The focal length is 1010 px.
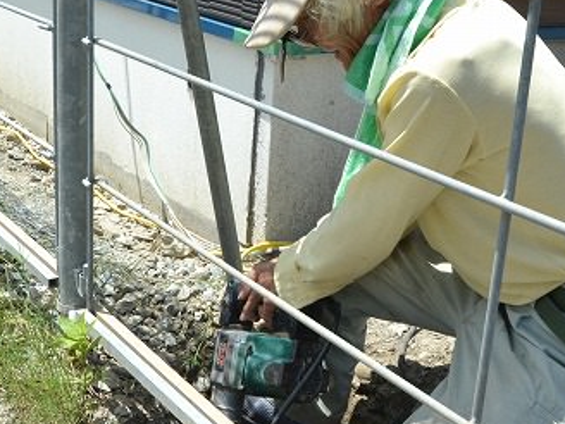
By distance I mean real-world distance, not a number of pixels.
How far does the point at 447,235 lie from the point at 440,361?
961 millimetres

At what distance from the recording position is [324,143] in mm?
4108

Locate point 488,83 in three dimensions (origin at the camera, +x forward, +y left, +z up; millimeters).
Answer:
(2152, -437, 272)

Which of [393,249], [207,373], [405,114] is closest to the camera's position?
[405,114]

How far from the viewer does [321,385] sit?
2.75m

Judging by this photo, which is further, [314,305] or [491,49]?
[314,305]

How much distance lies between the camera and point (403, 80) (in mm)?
2161

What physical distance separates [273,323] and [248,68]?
61.5 inches

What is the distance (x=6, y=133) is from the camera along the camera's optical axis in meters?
5.94

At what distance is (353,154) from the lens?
2588 mm

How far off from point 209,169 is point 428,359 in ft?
3.10

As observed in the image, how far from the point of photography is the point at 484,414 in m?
2.39

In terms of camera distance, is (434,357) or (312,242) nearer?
(312,242)

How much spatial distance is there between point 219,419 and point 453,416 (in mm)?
771

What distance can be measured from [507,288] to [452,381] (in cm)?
30

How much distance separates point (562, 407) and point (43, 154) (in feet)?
12.5

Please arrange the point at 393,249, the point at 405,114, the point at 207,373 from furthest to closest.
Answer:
the point at 207,373 → the point at 393,249 → the point at 405,114

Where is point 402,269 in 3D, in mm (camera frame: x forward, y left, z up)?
(2711, -320, -155)

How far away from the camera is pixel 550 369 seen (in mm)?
2366

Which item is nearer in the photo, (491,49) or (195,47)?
(491,49)

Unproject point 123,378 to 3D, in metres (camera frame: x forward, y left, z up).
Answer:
(2.90, 0.46, -0.48)

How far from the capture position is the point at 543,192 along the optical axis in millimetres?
2256

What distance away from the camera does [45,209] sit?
451 centimetres
